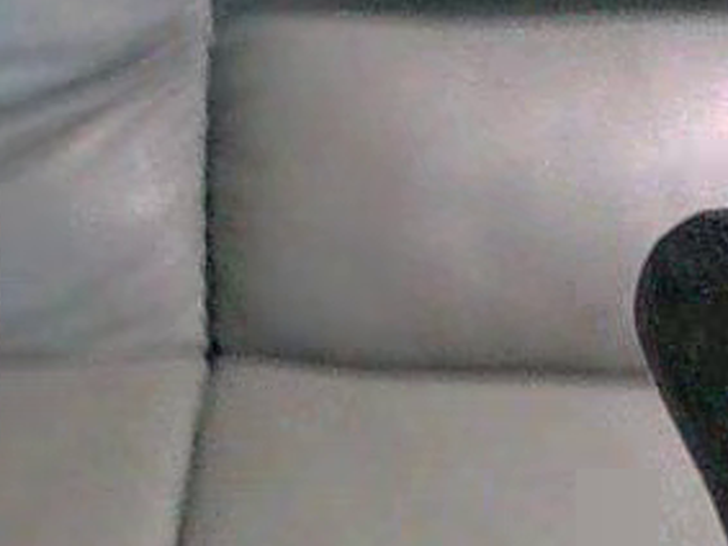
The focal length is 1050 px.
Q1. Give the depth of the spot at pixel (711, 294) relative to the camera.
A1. 3.7 inches

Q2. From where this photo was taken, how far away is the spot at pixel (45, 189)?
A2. 24.0 inches

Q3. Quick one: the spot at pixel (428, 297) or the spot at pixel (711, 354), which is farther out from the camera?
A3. the spot at pixel (428, 297)

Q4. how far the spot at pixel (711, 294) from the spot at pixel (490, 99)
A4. 21.7 inches

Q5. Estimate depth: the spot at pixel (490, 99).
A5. 25.0 inches

